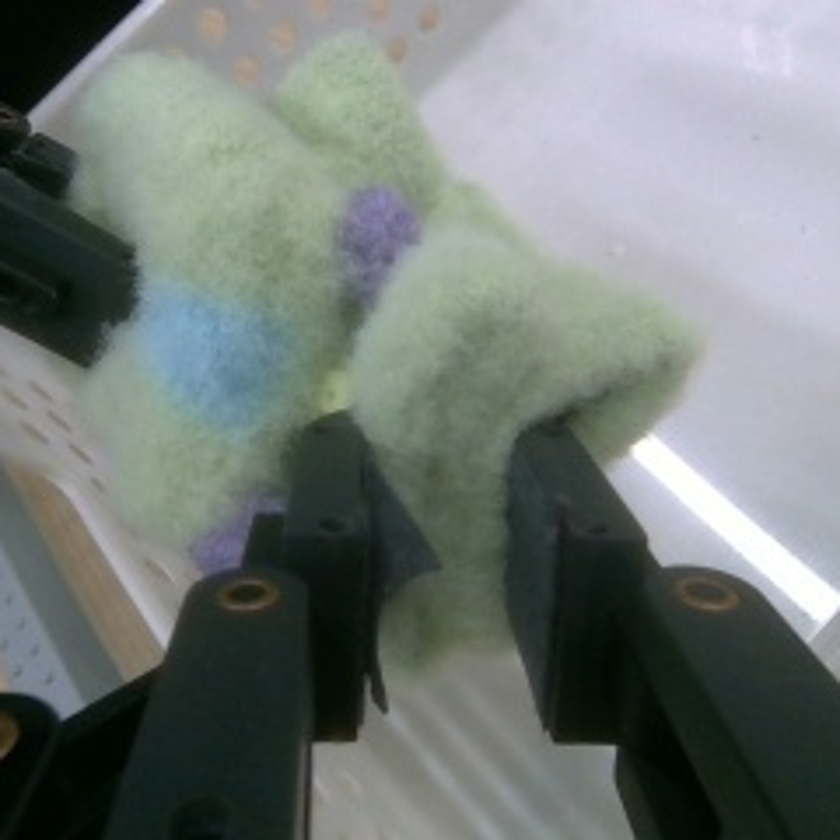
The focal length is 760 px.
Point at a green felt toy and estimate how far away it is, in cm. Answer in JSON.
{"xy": [337, 267], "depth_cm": 9.5}
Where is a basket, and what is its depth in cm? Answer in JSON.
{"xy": [817, 166], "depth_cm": 19.4}
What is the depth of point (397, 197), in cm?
10.2
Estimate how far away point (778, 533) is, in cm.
16.3
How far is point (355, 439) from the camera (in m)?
0.088
